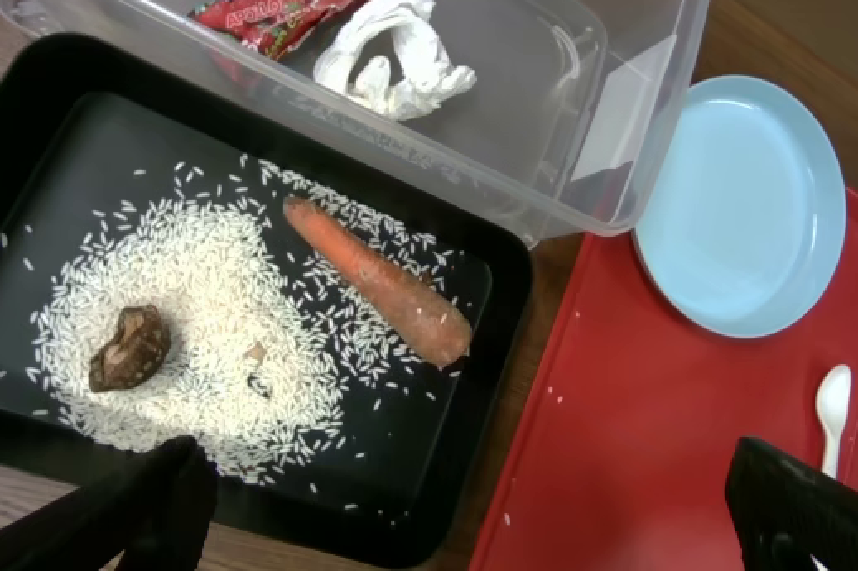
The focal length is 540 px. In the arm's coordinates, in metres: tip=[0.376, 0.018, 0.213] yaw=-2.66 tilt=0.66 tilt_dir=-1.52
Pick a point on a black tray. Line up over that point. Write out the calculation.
Black tray: pixel (93, 116)
Spot straight below the gripper: (345, 385)
Offset right in the image ≈ -0.135 m
Offset up in the image ≈ 0.141 m
Image right, in the arm's axes = (cos(yaw), sin(yaw)) = (cos(-2.66), sin(-2.66)) = (-0.886, -0.463)
Image up, in the arm's axes = (-sin(yaw), cos(yaw)) = (0.463, -0.886)
Move = offset right × image right + offset up × image up = -0.135 × (-0.886, -0.463) + 0.141 × (0.463, -0.886) = (0.185, -0.062) m
Target = tip + move = (0.376, 0.018) + (0.185, -0.062) = (0.561, -0.044) m
Distance to move = √(0.185² + (-0.062)²) = 0.195 m
Lined up before moving (within 0.02 m)? 0.195 ≥ 0.02, so no
